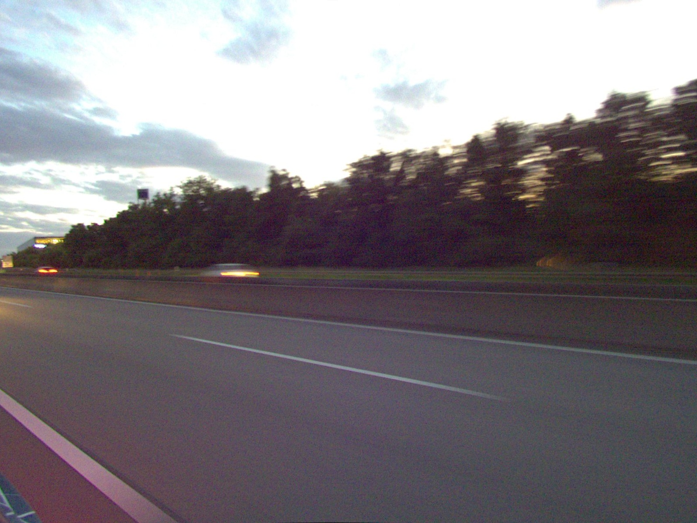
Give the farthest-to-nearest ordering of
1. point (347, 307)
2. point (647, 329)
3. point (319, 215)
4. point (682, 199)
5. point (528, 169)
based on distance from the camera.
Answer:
1. point (319, 215)
2. point (528, 169)
3. point (682, 199)
4. point (347, 307)
5. point (647, 329)

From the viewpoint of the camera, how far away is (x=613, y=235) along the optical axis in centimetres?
2990

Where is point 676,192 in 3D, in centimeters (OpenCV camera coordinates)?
(2160, -439, 2932)

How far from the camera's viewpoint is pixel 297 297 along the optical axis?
42.2ft

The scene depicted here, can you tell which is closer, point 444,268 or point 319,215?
point 444,268

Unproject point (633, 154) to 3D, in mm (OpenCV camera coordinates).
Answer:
(19430, -7146, 30295)

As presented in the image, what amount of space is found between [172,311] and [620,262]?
93.6 feet

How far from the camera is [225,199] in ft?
221

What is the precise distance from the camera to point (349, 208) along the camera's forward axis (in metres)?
47.9

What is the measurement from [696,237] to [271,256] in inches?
1590

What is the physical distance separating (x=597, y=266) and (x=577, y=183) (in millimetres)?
8707

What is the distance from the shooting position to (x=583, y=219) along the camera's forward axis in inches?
1209

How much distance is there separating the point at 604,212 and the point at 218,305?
26.7m

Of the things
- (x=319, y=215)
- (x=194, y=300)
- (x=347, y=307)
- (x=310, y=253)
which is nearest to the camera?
(x=347, y=307)

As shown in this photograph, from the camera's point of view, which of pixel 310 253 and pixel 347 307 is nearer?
pixel 347 307

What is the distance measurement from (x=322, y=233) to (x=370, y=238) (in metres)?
8.70

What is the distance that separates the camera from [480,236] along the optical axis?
36.0 m

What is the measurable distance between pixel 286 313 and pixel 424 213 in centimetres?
2966

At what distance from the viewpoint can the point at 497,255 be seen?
34.2 m

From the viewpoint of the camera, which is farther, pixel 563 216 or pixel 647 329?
pixel 563 216

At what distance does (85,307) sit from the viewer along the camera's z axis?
55.5 ft

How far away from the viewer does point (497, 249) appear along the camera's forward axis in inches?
1363

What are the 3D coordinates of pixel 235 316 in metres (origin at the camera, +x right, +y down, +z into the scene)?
(-3.40, 1.60, 12.97)
